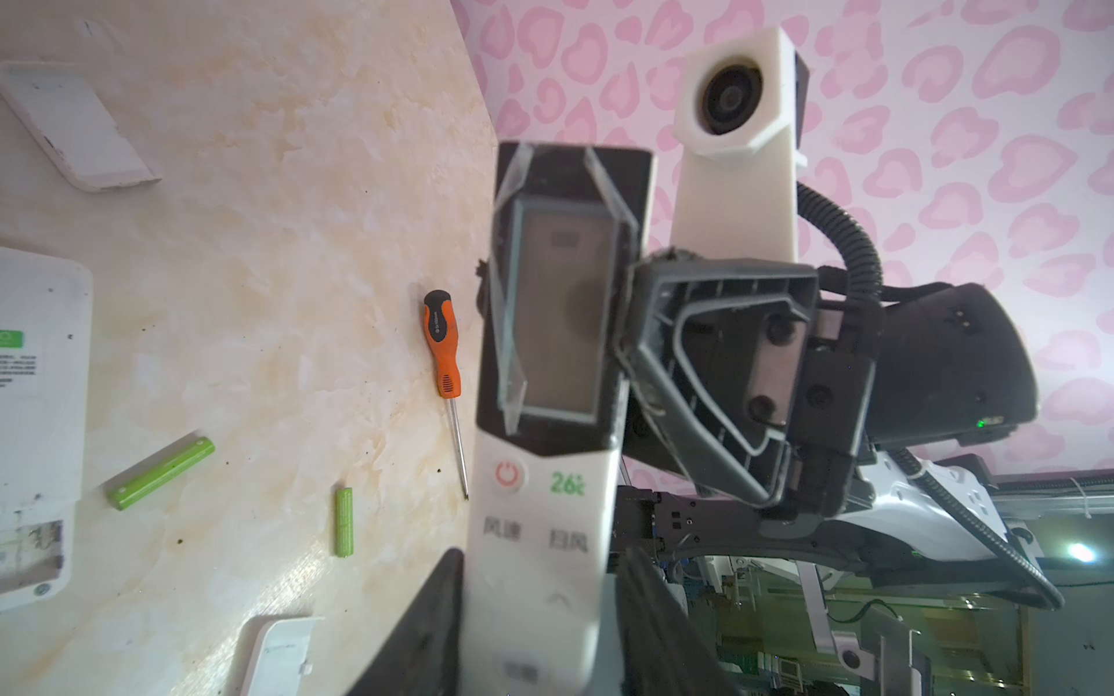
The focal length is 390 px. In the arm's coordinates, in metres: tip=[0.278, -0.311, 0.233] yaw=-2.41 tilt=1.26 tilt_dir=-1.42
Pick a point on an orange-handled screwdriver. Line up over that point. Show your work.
Orange-handled screwdriver: at (438, 327)
Spot straight below the gripper: (145, 565)
Error right in the image ≈ 0.149 m
Error up in the image ≈ 0.191 m
Image right, in the arm's axes = (cos(yaw), sin(yaw)) = (cos(-2.41), sin(-2.41)) = (-0.744, -0.668)
Image up, in the arm's axes = (-sin(yaw), cos(yaw)) = (0.668, -0.744)
Move = error right × image right + error up × image up = 0.149 × (-0.744, -0.668) + 0.191 × (0.668, -0.744) = (0.017, -0.242) m
Target = tip + move = (0.278, -0.311) + (0.017, -0.242) = (0.295, -0.553) m
Distance to move = √(0.017² + (-0.242)²) = 0.243 m
Lined up before moving (within 0.02 m)? 0.243 ≥ 0.02, so no
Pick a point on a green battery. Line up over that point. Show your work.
Green battery: at (203, 448)
Spot straight below the gripper: (145, 565)
Error right in the image ≈ 0.003 m
Error up in the image ≈ 0.055 m
Image right, in the arm's axes = (cos(yaw), sin(yaw)) = (cos(-2.41), sin(-2.41)) = (-0.744, -0.668)
Image up, in the arm's axes = (-sin(yaw), cos(yaw)) = (0.668, -0.744)
Move = error right × image right + error up × image up = 0.003 × (-0.744, -0.668) + 0.055 × (0.668, -0.744) = (0.035, -0.043) m
Target = tip + move = (0.278, -0.311) + (0.035, -0.043) = (0.313, -0.354) m
Distance to move = √(0.035² + (-0.043)²) = 0.055 m
Lined up before moving (within 0.02 m)? 0.055 ≥ 0.02, so no
